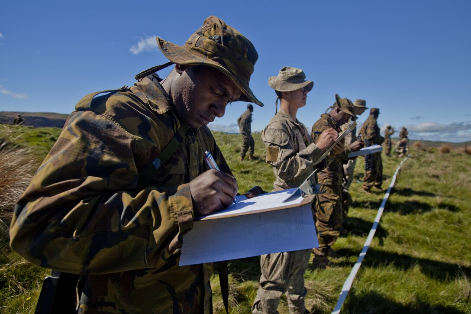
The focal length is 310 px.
- Report the depth value at the distant soldier figure seen at (330, 182). Tell me briefly.
- Roughly 313.3 cm from the viewpoint.
- What is the distance between the camera and the spot at (191, 100)? Tell me briefly.
- Roughly 115.1 cm from the viewpoint.
- Compute the depth of the spot at (259, 222) in camera coordinates. Tell me briefly.
- Somewhere near 96.2 cm.
- How much distance separates the camera from the spot at (84, 250)? Answer in a sentence.
- The spot at (84, 250) sits about 84.2 cm away.
- If you stretched a string from the distant soldier figure seen at (330, 182) straight to the spot at (209, 193), how long would it be? Tell me briefly.
- Around 244.8 cm, point to point.
- Report the depth value at the spot at (209, 193). Answer in a sentence.
- The camera is 91.6 cm from the spot at (209, 193).
- From the spot at (259, 222), how far is the spot at (84, 250)? Tell me briefly.
- roughly 49.5 cm
